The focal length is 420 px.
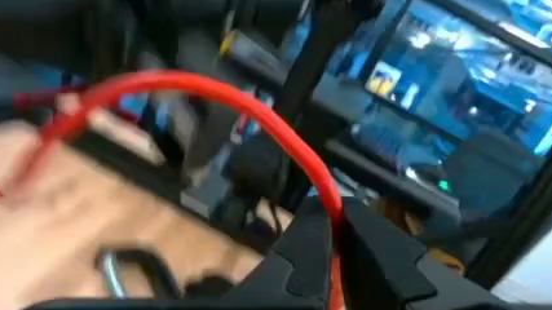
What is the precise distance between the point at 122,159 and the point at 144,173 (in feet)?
0.15

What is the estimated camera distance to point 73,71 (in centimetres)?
18.4

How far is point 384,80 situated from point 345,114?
7.410ft

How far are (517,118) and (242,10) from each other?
351.7 cm

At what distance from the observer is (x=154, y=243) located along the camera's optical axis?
55.6 cm

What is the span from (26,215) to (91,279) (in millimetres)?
118

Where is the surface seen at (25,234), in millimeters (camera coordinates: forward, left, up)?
(462, 273, -86)

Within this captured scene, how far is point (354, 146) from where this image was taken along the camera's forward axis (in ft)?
3.30

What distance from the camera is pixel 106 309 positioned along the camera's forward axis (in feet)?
0.12

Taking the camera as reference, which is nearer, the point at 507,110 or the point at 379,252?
the point at 379,252

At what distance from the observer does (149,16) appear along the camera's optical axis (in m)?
0.18

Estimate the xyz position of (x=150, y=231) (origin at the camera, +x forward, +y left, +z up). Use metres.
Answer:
(0.574, 0.170, -0.104)

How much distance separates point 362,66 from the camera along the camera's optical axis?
310.0 centimetres

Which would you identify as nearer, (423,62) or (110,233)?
(110,233)

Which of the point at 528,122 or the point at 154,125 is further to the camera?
the point at 528,122

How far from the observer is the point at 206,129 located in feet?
0.52

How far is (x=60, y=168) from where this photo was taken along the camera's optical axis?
1.971 ft

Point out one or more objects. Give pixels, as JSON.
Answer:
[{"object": "red cord", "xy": [323, 194]}]
